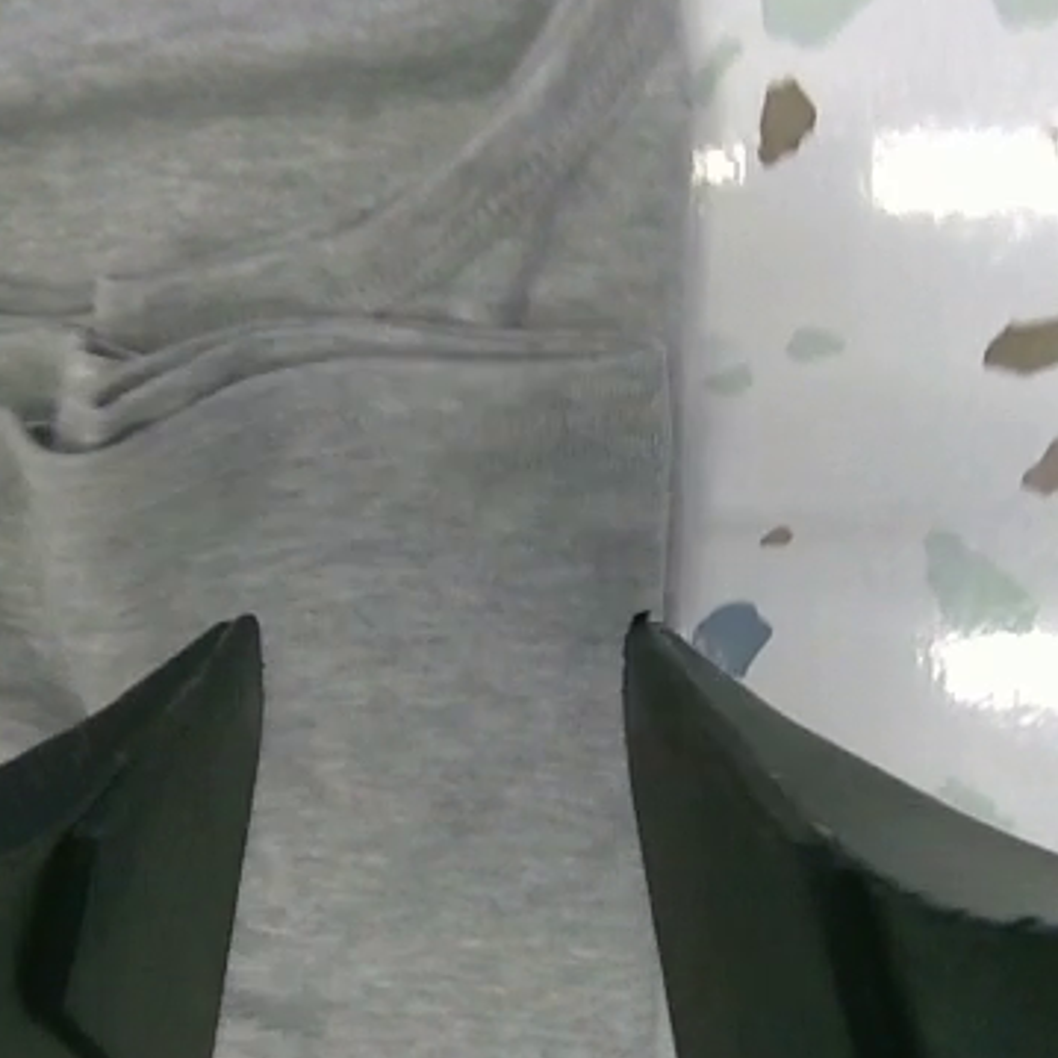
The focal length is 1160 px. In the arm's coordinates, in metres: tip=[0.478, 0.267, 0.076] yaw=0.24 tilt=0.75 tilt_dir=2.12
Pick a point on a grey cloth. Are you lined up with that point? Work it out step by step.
Grey cloth: pixel (163, 181)
Where the gripper would land, going straight down: (529, 560)
Gap right in the picture ≈ -0.069 m
Gap up in the picture ≈ 0.066 m
Picture right, in the arm's axes = (cos(yaw), sin(yaw)) = (cos(0.24), sin(0.24)) = (0.971, 0.238)
Picture up, in the arm's axes = (-sin(yaw), cos(yaw)) = (-0.238, 0.971)
Move = gap right * picture right + gap up * picture up = -0.069 * (0.971, 0.238) + 0.066 * (-0.238, 0.971) = (-0.083, 0.048) m
Goal = tip + move = (0.478, 0.267) + (-0.083, 0.048) = (0.395, 0.315) m
Length of the move = sqrt((-0.083)^2 + 0.048^2) = 0.096 m
Lined up (within 0.02 m)? 0.096 >= 0.02, so no
